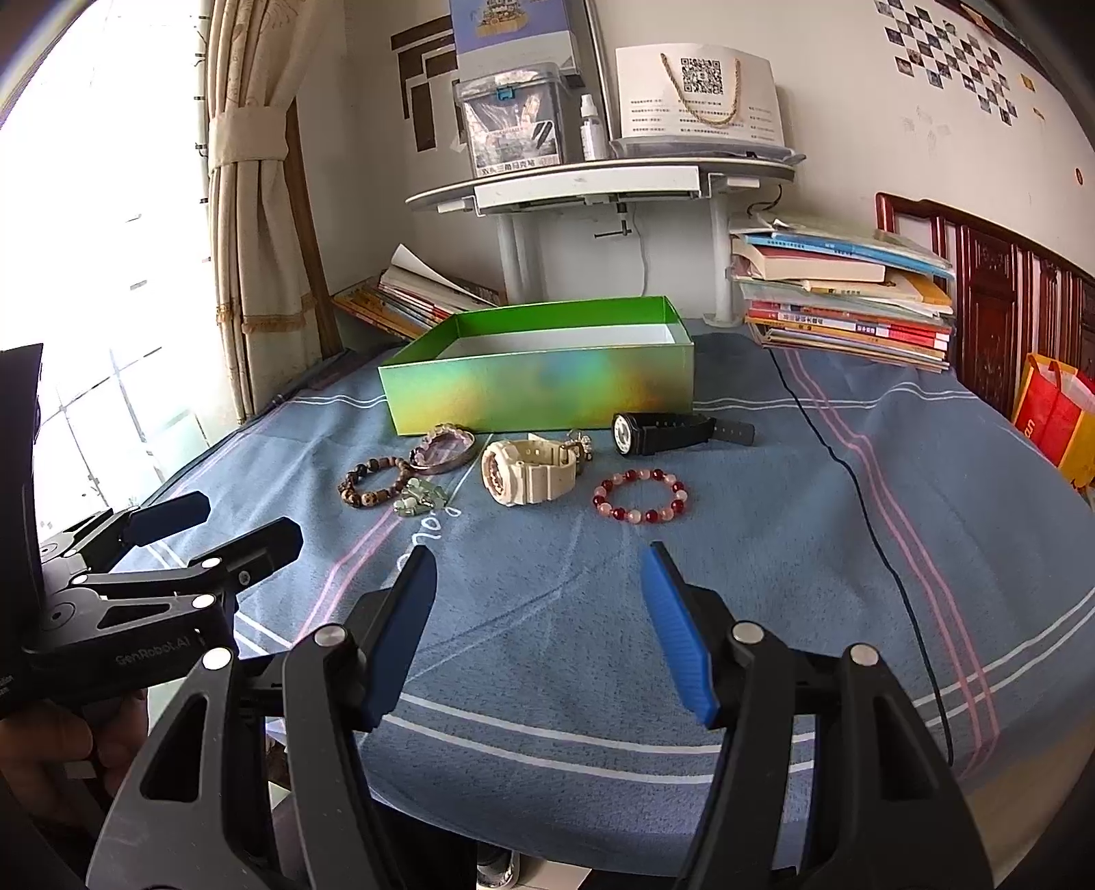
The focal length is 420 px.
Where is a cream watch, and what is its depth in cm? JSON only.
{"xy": [534, 471], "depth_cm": 26.0}
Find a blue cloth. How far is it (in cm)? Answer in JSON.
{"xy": [541, 730], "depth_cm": 14.5}
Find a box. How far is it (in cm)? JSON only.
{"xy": [538, 365], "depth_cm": 33.6}
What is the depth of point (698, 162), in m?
0.342
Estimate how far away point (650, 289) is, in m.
0.691
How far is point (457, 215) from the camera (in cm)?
69.4
